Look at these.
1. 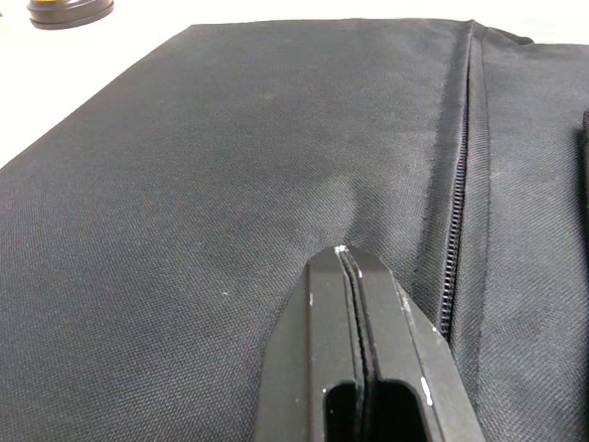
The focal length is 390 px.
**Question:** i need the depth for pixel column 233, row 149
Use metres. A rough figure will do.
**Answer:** 0.15 metres

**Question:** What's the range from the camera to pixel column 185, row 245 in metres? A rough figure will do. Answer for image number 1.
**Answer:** 0.11 metres

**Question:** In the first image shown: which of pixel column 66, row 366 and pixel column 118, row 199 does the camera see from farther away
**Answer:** Pixel column 118, row 199

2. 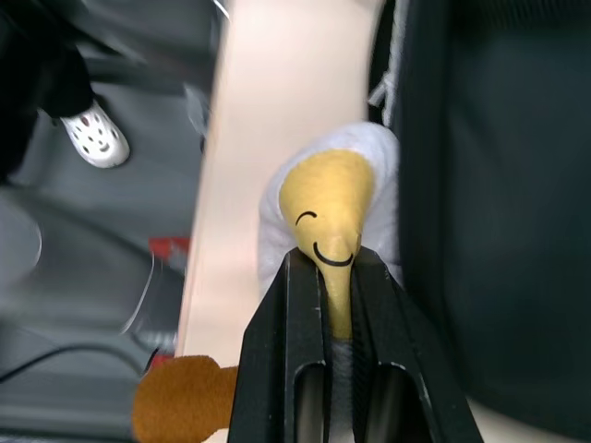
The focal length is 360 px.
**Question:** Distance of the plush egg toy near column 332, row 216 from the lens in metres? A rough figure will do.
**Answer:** 0.08 metres

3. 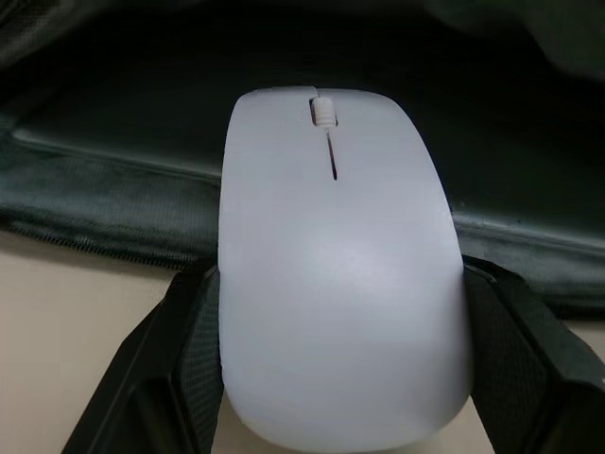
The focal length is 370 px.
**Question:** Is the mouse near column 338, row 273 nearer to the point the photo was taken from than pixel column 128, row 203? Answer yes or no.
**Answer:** Yes

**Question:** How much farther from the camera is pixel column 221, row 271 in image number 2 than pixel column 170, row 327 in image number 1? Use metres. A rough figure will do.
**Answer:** 0.07 metres

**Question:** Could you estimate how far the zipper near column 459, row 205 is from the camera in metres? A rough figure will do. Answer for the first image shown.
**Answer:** 0.11 metres

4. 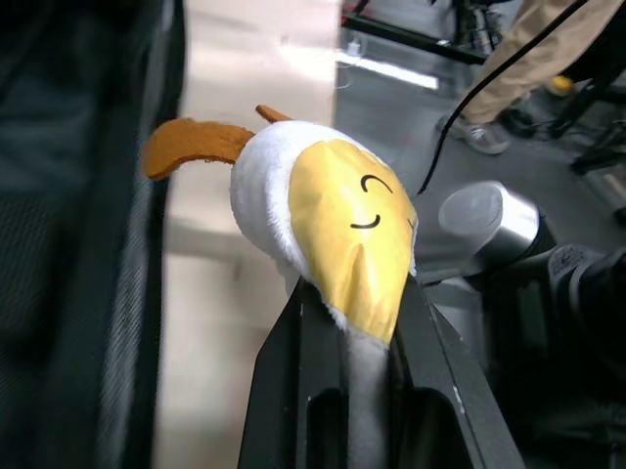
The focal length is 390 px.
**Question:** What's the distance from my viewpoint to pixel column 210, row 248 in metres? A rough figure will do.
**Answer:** 0.14 metres

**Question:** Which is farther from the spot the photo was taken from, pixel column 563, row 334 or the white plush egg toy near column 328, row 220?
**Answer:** Pixel column 563, row 334

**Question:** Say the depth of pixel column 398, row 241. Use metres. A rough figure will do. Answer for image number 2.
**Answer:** 0.11 metres

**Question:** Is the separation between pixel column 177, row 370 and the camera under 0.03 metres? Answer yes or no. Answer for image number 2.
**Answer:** No

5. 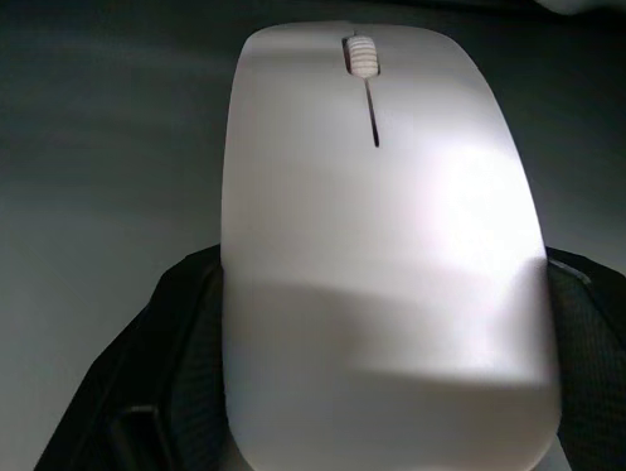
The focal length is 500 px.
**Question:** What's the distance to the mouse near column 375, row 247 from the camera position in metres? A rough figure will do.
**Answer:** 0.08 metres

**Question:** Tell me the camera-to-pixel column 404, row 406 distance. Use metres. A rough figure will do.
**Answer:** 0.07 metres

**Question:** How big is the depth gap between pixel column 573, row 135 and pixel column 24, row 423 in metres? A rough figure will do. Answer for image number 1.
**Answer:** 0.06 metres

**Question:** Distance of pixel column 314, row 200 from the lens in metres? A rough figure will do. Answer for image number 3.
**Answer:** 0.09 metres

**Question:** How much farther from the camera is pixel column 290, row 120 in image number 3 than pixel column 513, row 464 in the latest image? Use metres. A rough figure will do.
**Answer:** 0.03 metres

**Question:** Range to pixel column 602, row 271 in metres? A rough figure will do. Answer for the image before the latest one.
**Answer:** 0.21 metres

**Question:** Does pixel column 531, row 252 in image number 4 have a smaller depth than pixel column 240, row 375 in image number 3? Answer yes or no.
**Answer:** No

